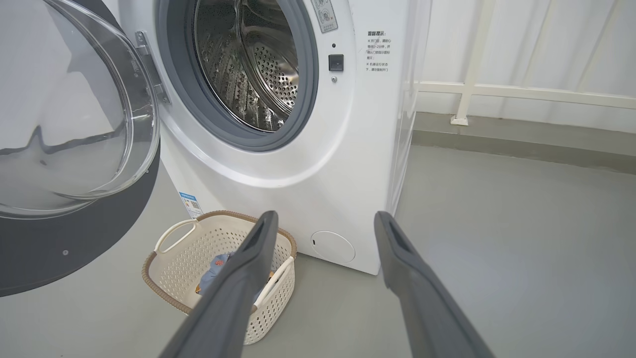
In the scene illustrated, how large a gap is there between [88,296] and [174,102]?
1.710 feet

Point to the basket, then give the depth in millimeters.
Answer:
(168, 269), 516 millimeters

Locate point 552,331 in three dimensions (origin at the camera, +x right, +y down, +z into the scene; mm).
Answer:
(441, 287, 431)

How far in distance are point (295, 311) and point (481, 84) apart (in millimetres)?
1107

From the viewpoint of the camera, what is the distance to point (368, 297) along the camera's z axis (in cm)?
52.3

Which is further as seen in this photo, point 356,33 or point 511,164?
point 511,164

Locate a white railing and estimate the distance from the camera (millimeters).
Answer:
(496, 92), 955 millimeters

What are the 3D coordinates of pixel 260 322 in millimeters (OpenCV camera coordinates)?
(-93, 242, 408)

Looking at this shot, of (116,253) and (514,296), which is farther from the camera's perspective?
(116,253)

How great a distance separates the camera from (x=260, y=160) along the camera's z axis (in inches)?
20.02

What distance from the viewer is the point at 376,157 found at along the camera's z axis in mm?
374

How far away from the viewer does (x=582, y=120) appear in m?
0.962

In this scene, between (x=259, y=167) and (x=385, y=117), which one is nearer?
(x=385, y=117)

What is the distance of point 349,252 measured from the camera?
1.724ft

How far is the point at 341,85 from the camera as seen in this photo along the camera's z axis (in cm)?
35.3

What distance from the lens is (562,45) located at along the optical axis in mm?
838

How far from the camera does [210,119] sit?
0.503 meters

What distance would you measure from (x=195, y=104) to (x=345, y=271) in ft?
1.607

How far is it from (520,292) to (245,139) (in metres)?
0.656
